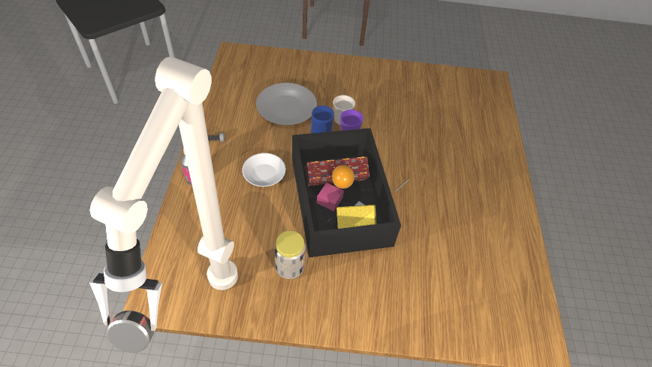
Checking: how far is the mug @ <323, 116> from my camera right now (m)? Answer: 1.70
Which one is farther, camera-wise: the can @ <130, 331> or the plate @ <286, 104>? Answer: plate
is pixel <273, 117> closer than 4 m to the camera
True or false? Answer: True
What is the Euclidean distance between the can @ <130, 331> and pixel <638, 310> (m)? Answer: 2.15
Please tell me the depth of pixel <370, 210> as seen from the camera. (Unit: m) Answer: 1.39
